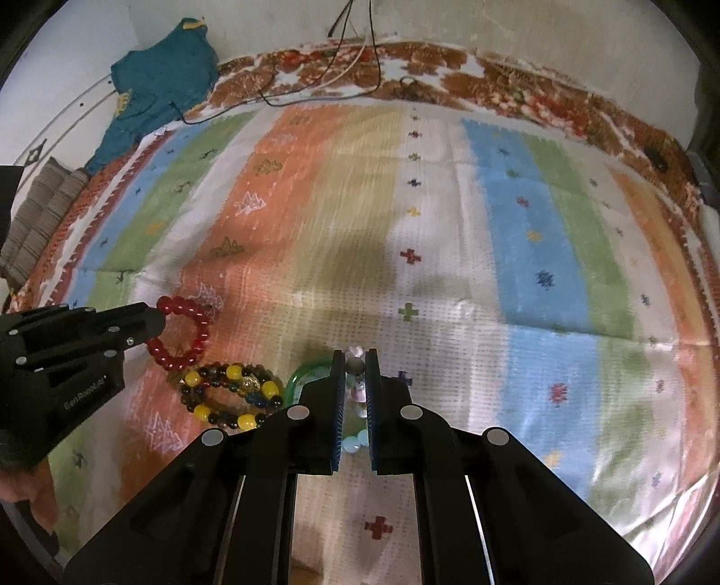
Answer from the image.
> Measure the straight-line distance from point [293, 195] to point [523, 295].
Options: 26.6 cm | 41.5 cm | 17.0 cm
26.6 cm
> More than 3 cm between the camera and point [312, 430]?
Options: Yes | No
Yes
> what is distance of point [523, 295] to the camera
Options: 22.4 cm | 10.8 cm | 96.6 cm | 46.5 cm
22.4 cm
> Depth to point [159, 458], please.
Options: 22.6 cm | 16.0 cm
16.0 cm
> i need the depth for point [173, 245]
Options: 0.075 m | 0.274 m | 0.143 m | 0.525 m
0.274 m
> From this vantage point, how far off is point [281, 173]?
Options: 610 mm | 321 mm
321 mm
